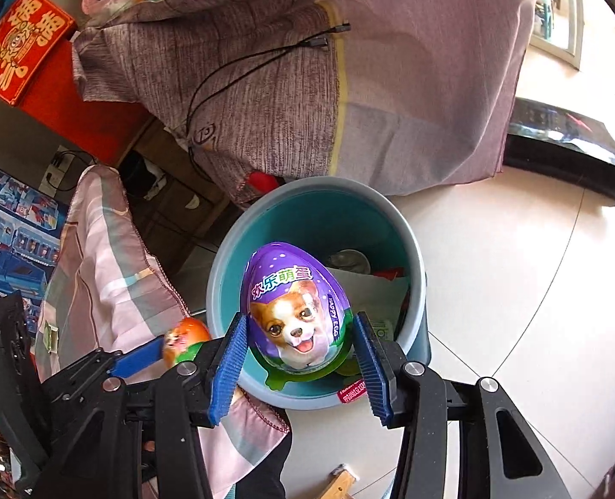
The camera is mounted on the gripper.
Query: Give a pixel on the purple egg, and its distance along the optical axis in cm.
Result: (294, 303), 11 centimeters
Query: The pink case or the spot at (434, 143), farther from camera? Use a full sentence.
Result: I can't answer that: there isn't a pink case in the photo.
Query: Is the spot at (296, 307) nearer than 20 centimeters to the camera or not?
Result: yes
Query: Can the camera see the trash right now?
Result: yes
